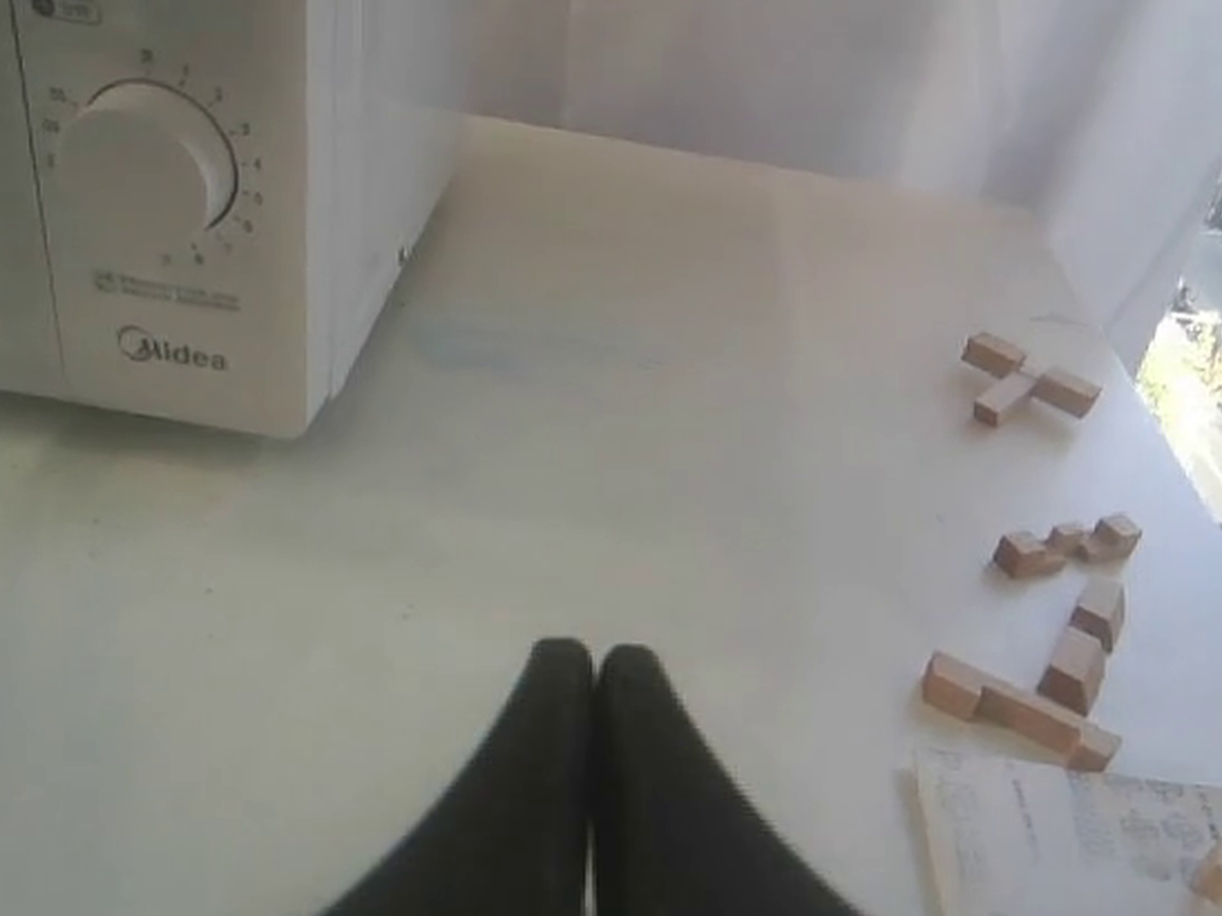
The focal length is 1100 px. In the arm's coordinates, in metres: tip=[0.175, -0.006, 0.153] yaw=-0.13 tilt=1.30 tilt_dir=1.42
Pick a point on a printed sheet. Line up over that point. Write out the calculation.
Printed sheet: pixel (1135, 859)
Going straight down, the gripper lands: below the picture
Gap right in the picture ≈ 0.161 m
Gap up in the picture ≈ 0.095 m
Picture right, in the arm's axes = (cos(yaw), sin(yaw)) = (cos(-0.13), sin(-0.13)) = (0.992, -0.130)
Picture up, in the arm's axes = (-sin(yaw), cos(yaw)) = (0.130, 0.992)
Move = gap right × picture right + gap up × picture up = 0.161 × (0.992, -0.130) + 0.095 × (0.130, 0.992) = (0.172, 0.073) m
Goal = tip + move = (0.175, -0.006) + (0.172, 0.073) = (0.347, 0.067) m
Distance to move = √(0.172² + 0.073²) = 0.187 m
Lined up already (within 0.02 m)? 0.187 ≥ 0.02, so no
